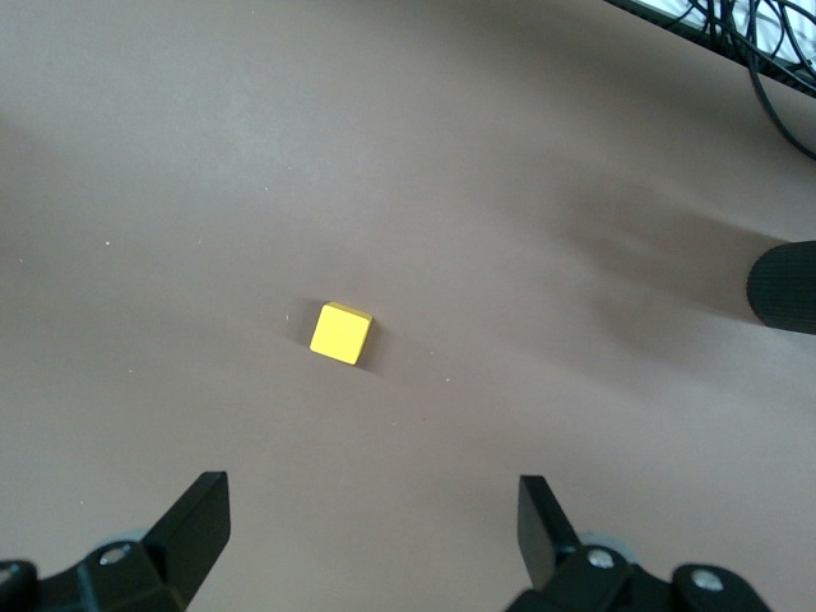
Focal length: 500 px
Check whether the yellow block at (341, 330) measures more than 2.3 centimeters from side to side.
Yes.
